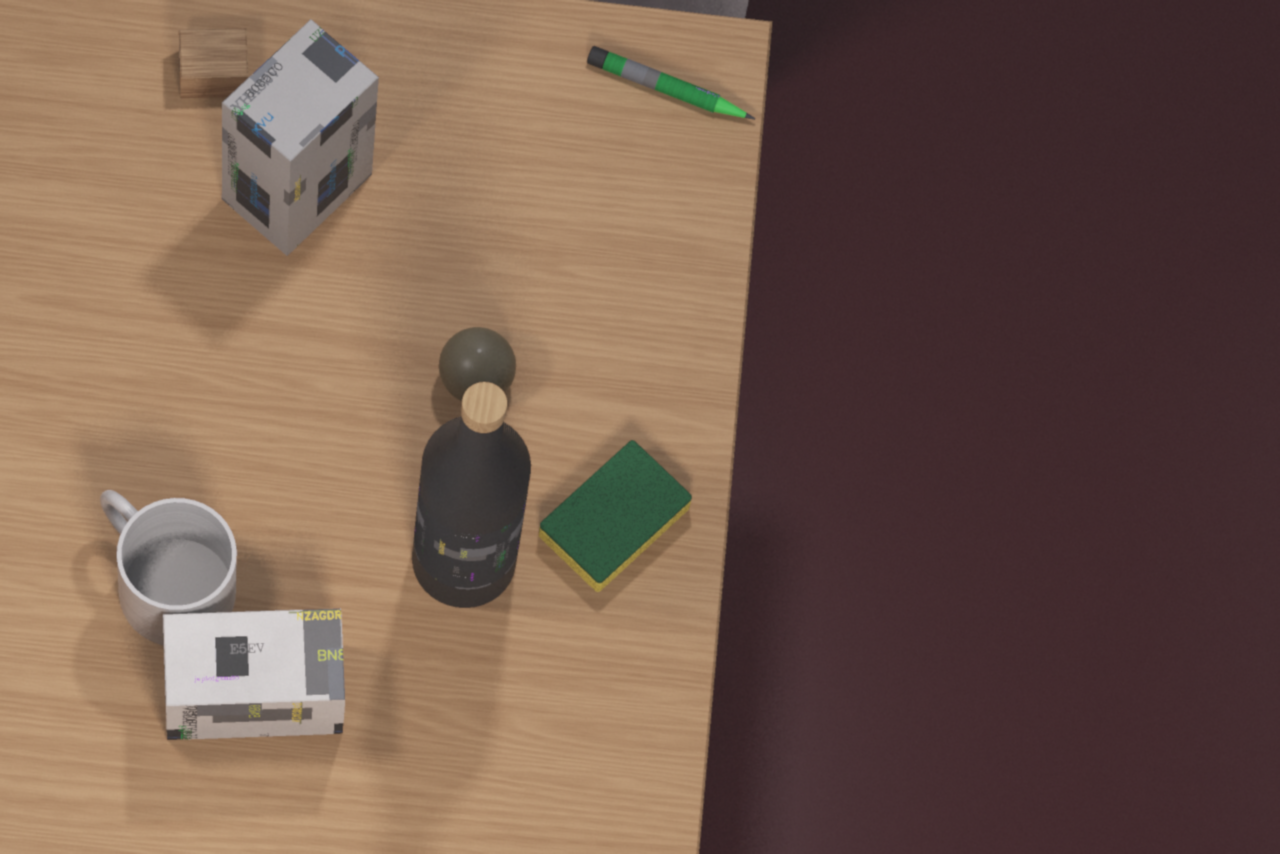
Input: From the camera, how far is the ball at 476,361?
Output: 3.70 m.
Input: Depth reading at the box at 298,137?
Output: 3.63 m.
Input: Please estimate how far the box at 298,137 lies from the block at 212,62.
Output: 0.19 m.
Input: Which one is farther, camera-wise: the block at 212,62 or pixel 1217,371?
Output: Pixel 1217,371.
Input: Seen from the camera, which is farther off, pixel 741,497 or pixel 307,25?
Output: Pixel 741,497.
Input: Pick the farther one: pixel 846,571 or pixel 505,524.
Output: Pixel 846,571.
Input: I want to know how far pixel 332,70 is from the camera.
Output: 3.66 m.
